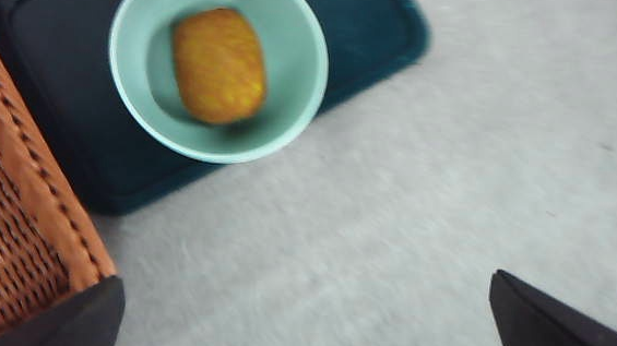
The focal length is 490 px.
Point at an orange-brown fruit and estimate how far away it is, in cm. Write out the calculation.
Location: (220, 66)
Opposite edges: (208, 9), (229, 122)
Apparent span = sqrt((229 - 208)**2 + (122 - 9)**2) = 115 px
Physical span ~ 7.2 cm
Depth = focal length * physical span / apparent span = 490 * 7.2 / 115 = 30.7 cm
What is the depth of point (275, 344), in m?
0.326
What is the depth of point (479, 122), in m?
0.377
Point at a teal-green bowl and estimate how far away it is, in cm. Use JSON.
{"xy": [305, 52], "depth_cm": 31.2}
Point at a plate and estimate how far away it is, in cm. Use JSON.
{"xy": [378, 3], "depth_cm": 37.3}
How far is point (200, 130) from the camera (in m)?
0.311
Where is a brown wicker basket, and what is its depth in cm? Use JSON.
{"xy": [18, 200], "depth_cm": 29.9}
